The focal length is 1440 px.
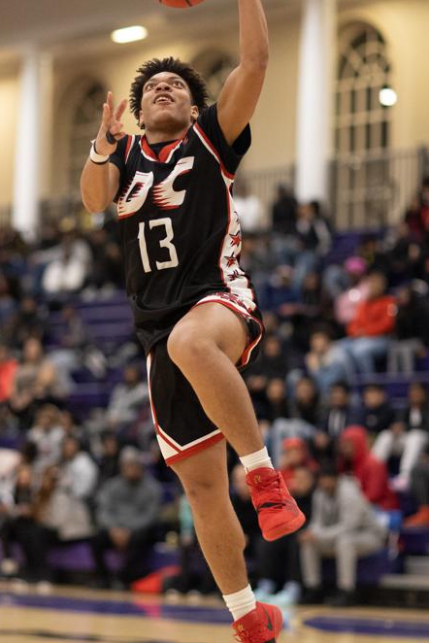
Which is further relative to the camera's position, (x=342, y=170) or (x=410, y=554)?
(x=342, y=170)

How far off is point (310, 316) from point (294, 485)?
384 centimetres

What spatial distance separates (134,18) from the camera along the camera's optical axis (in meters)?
22.3

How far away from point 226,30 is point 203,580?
12956mm

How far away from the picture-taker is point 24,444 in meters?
15.4

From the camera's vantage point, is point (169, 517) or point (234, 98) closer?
point (234, 98)

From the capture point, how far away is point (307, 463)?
12.8 m

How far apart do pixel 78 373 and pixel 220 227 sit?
13.7 meters

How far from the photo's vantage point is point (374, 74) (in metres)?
22.5

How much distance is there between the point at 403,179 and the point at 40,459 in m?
7.83

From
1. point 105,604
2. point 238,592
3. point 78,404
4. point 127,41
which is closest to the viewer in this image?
point 238,592

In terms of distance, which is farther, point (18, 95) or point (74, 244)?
point (18, 95)

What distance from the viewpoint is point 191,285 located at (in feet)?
15.7

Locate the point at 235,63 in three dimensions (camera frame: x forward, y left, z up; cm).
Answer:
(2381, -34, 425)

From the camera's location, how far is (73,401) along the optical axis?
17.7 metres

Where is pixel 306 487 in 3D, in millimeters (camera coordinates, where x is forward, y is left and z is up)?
(12431, -786, -1419)

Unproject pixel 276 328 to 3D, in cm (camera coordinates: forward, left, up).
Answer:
(1582, -67, -8)

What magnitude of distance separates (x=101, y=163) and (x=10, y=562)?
1079 centimetres

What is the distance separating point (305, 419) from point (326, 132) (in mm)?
7499

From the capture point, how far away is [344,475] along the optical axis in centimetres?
1256

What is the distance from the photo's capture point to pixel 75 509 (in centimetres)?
1457

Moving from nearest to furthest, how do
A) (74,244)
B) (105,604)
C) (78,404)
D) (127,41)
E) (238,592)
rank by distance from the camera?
(238,592)
(105,604)
(78,404)
(74,244)
(127,41)

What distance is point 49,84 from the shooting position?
989 inches
